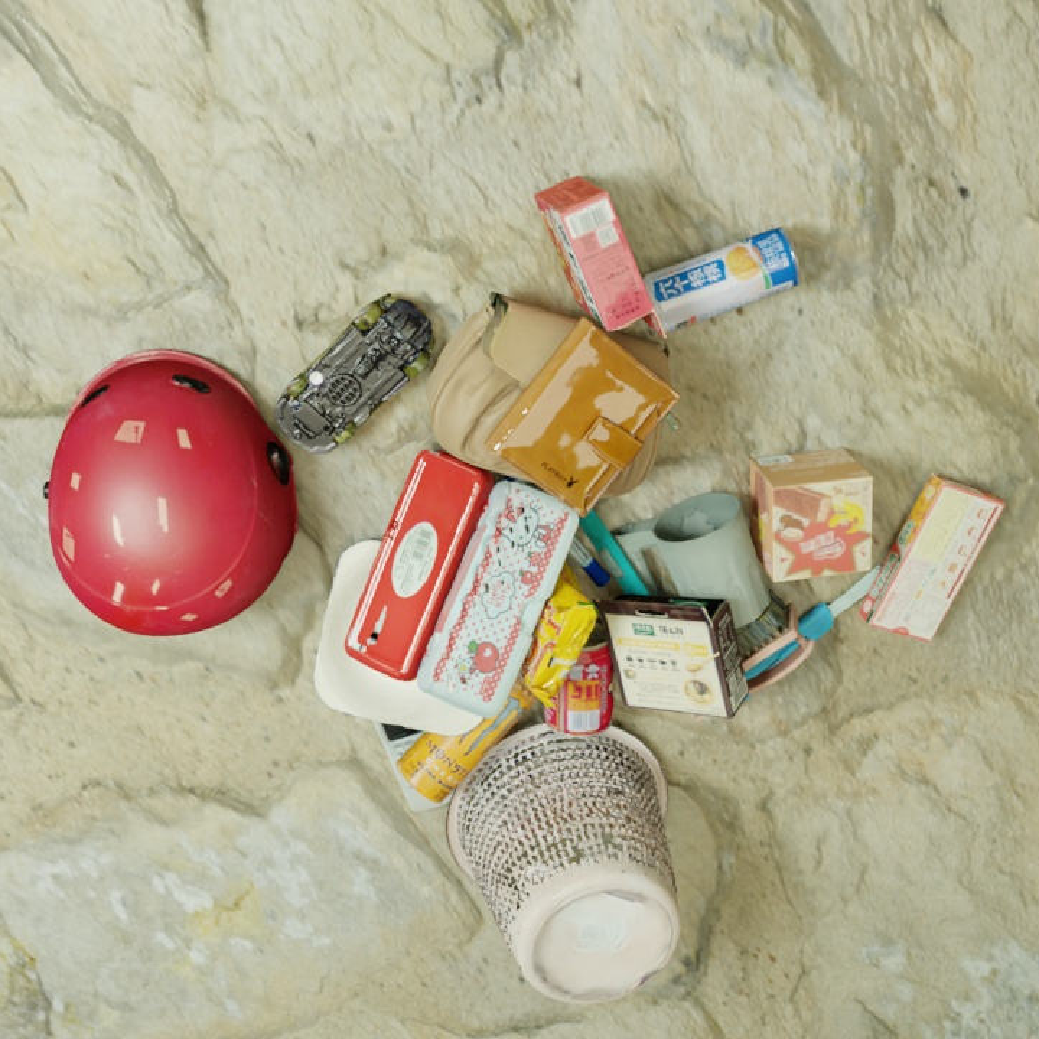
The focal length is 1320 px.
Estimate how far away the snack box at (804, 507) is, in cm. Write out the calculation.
Endpoints: (811, 451), (811, 578)
Actual size: about 11.6 cm
Size in pixels = 578 - 451 = 127 px
Distance = focal length * actual size / size in pixels = 1320 * 11.6 / 127 = 120.6 cm
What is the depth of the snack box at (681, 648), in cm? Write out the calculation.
Endpoints: (613, 656), (742, 656)
Actual size: about 11.6 cm
Size in pixels = 742 - 613 = 129 px
Distance = focal length * actual size / size in pixels = 1320 * 11.6 / 129 = 118.7 cm
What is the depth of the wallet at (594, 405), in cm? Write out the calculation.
Endpoints: (634, 354), (536, 484)
Actual size: about 13.2 cm
Size in pixels = sqrt((634 - 536)^2 + (484 - 354)^2) = 163 px
Distance = focal length * actual size / size in pixels = 1320 * 13.2 / 163 = 106.9 cm
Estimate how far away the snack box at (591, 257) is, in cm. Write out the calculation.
Endpoints: (565, 179), (626, 328)
Actual size: about 13.0 cm
Size in pixels = sqrt((626 - 565)^2 + (328 - 179)^2) = 161 px
Distance = focal length * actual size / size in pixels = 1320 * 13.0 / 161 = 106.6 cm
